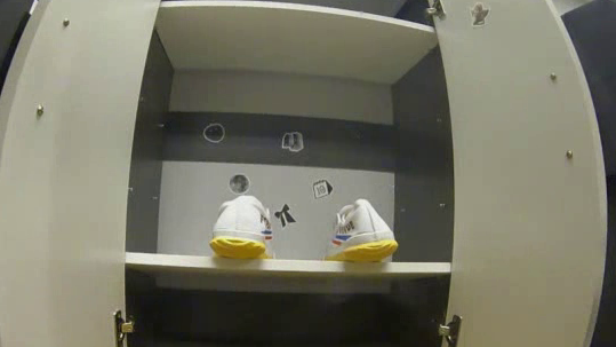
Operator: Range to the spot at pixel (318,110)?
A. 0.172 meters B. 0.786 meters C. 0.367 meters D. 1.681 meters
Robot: B. 0.786 meters
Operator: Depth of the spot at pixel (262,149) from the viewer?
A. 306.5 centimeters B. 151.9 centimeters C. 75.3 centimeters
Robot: C. 75.3 centimeters
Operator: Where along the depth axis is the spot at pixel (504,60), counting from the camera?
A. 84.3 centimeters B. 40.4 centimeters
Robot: B. 40.4 centimeters
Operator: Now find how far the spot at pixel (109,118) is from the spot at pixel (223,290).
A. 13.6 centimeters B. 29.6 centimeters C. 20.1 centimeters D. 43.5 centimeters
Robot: D. 43.5 centimeters
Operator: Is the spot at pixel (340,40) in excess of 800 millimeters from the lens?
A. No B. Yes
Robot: A. No
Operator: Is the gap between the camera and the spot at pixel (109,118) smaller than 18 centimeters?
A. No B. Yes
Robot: A. No
